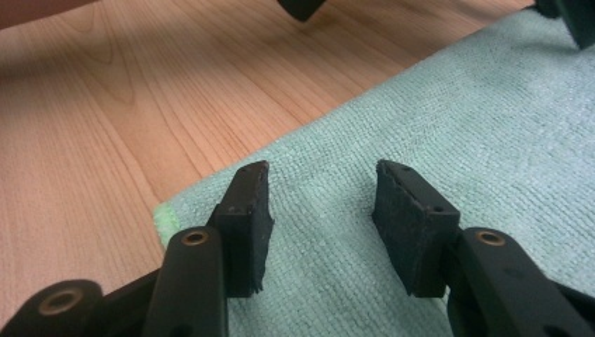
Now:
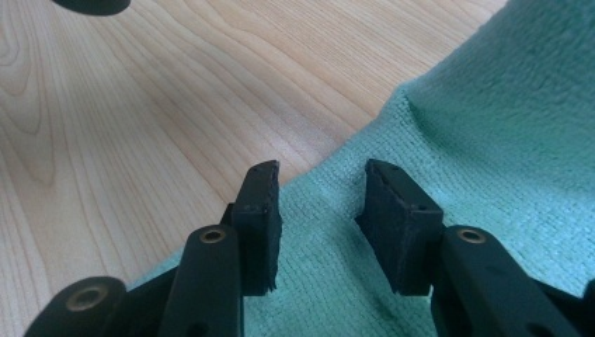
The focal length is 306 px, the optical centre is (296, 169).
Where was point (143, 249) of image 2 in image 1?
[227, 152]
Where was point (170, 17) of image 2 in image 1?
out of view
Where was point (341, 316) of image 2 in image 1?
moved
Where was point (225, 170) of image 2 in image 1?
[293, 95]
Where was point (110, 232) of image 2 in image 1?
[194, 140]
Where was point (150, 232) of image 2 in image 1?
[232, 140]
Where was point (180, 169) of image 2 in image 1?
[252, 94]
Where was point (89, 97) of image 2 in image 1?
[155, 35]
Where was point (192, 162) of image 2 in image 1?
[262, 88]
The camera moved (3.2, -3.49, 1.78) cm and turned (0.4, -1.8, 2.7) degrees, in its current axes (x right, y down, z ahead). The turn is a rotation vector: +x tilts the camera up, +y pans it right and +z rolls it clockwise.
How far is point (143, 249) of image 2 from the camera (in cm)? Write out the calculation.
Match in image 1: (227, 152)
Lens distortion: small
Corrected for the turn = (227, 152) rotated by (-0.4, 1.8, -2.7) degrees = (236, 157)
Shift in x = 236 - 143 = 93 px
Pixels from centre = 236 - 296 = -60 px
Depth = (focal length * move right - pixels from centre * move ahead) / shift = (306 * 3.2 - (-60) * 1.78) / 93 = (979.2 - (-106.8)) / 93 = 1086 / 93 = 11.7 cm
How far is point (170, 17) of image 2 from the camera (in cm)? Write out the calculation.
Match in image 1: out of view, so can't triangulate
Depth ~ 20.2 cm
